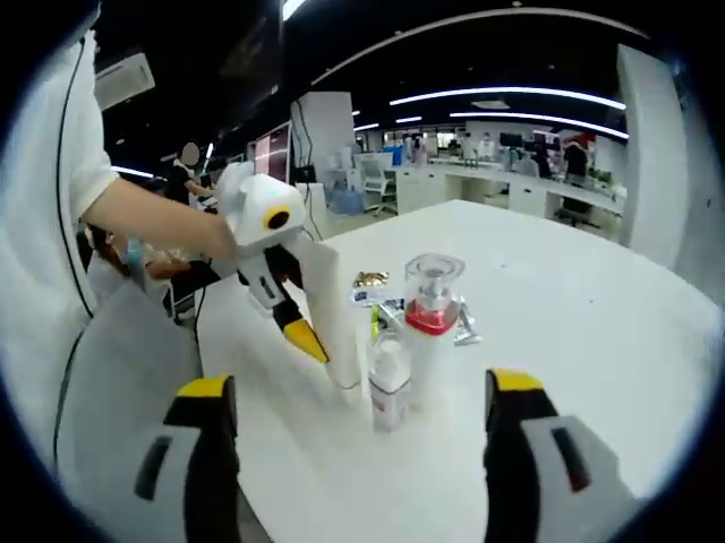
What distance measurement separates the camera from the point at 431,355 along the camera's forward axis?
0.576ft

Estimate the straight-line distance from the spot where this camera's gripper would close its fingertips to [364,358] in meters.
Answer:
0.185

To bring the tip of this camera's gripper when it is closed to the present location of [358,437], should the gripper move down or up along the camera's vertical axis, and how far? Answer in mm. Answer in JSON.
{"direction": "down", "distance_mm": 116}

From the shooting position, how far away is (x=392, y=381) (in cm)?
16.5

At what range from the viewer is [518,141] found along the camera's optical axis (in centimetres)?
356.5

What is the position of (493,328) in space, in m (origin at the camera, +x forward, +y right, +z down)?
(0.312, 0.201, 0.089)

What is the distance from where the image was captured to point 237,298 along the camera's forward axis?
470 millimetres

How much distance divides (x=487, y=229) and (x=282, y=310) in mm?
707

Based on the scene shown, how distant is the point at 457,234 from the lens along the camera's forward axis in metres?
0.666

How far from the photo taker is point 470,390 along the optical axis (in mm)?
229

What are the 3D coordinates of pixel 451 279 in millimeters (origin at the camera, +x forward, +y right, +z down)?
(156, 63, 7)

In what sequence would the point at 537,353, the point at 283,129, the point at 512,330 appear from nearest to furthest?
the point at 537,353
the point at 512,330
the point at 283,129

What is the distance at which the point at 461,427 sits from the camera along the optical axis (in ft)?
0.626

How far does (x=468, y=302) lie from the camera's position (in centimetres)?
37.7

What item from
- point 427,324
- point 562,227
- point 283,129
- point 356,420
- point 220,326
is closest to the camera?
point 427,324

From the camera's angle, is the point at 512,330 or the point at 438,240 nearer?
the point at 512,330

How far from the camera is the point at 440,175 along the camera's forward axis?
241.3 cm

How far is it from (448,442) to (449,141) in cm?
580.8

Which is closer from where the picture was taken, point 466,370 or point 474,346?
point 466,370

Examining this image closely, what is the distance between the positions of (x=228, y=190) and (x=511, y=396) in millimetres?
239

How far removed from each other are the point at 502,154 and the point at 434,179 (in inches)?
113.77

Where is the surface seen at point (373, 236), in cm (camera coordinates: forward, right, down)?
(70.6, 3.9, -9.9)

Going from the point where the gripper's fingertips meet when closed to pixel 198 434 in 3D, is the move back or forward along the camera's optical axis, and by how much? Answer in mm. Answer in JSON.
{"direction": "back", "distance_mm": 77}

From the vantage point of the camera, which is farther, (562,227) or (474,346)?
(562,227)

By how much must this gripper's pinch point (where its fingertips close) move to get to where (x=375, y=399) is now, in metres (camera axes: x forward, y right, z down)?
(0.057, 0.002, 0.058)

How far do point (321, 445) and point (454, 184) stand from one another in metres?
2.845
